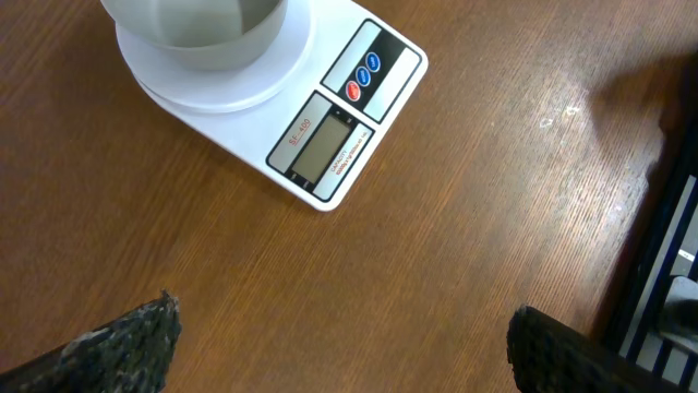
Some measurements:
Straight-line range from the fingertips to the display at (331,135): 0.19 m.
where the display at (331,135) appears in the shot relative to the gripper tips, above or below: Above.
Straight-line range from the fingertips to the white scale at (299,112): 0.20 m.
